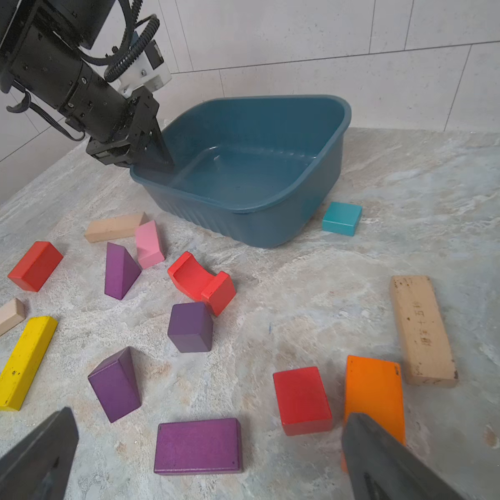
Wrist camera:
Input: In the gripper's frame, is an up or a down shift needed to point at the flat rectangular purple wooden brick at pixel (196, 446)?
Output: down
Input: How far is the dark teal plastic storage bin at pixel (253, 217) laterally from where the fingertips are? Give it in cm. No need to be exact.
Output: right 4 cm
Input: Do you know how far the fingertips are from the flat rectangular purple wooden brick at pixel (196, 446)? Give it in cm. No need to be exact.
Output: 12 cm
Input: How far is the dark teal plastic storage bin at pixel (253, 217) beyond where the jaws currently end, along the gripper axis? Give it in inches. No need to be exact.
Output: 7 in
